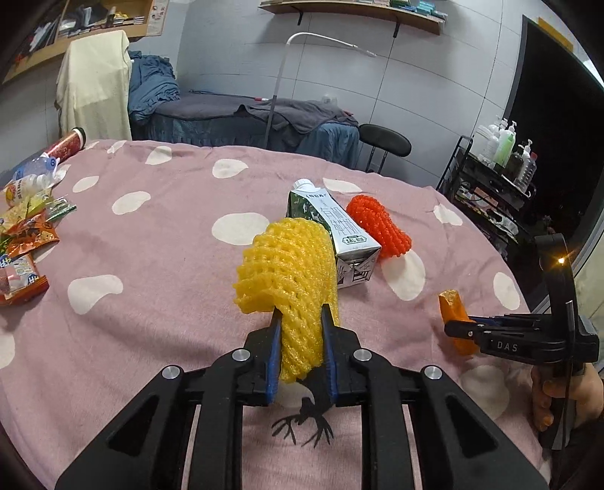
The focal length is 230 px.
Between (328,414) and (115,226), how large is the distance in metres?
0.331

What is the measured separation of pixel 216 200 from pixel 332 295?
9.83 inches

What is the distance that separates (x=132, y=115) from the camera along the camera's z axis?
105.8 centimetres

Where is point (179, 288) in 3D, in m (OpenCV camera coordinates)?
(-0.112, 0.033, 0.187)

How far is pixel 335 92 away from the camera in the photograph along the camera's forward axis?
123.0 centimetres

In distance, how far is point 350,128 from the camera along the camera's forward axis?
102.7 cm

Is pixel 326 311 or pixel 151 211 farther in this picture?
pixel 151 211

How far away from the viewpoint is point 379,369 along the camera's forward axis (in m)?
0.067

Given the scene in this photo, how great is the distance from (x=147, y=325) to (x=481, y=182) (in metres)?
1.006

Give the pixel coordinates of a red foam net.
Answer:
[378,226]

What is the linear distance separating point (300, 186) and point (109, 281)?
24.1cm

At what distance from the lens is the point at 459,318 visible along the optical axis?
0.209 m

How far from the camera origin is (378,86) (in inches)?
42.32

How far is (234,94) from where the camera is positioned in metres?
1.603

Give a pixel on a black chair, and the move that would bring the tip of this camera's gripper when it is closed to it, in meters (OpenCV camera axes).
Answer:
(385, 140), offset (0.462, -0.670, 1.008)

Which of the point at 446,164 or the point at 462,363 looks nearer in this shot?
the point at 462,363

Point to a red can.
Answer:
[64, 147]

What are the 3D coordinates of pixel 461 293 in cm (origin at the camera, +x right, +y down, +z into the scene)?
(21.5, 5.5, 25.9)

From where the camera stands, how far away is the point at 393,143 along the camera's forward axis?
112.4 cm

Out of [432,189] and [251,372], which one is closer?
[251,372]

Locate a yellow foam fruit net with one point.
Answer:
(287,264)

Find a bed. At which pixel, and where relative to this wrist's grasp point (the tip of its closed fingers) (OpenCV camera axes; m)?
[245,117], offset (-0.237, -0.594, 0.691)

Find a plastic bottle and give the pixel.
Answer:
[28, 170]
